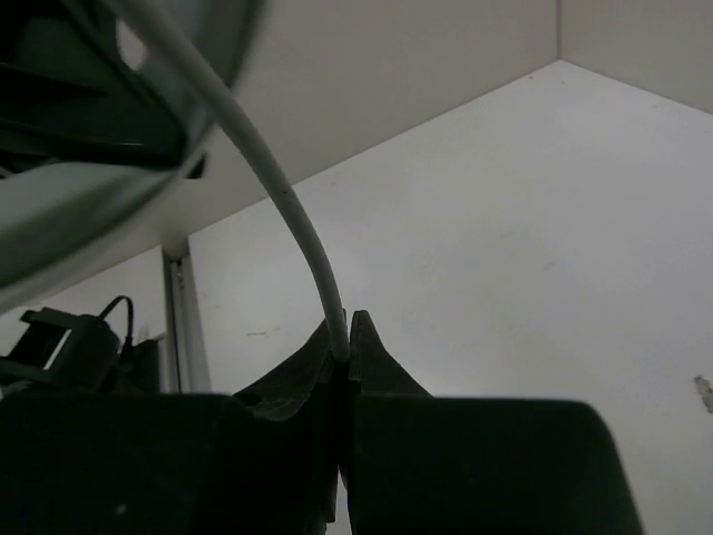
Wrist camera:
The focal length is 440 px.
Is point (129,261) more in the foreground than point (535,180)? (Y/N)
N
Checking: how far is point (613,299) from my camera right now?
16.2 in
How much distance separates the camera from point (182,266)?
26.1 in
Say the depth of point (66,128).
5.8 in
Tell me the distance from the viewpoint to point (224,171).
25.6 in
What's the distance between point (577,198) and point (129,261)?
25.1 in
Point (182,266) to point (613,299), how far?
22.6 in
